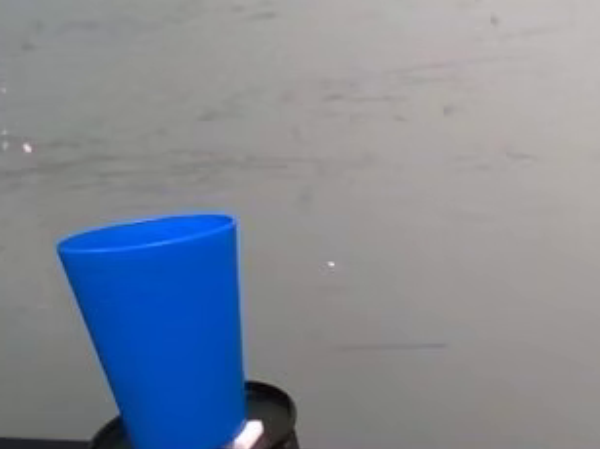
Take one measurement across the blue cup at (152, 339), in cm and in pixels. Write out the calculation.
Actual span ≈ 5.0 cm
Endpoints: (94, 346), (239, 330)
Apparent span = √((239 − 94)² + (346 − 330)²) = 146 px
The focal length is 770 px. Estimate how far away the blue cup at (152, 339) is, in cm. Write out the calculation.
Distance = focal length × actual span / apparent span = 770 × 5.0 / 146 = 26.4 cm
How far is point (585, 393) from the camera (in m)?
0.76
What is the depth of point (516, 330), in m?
0.75
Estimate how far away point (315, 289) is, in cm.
78.5
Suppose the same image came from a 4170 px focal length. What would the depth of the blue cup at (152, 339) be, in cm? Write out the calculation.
Distance = focal length × actual span / apparent span = 4170 × 5.0 / 146 = 142.8 cm
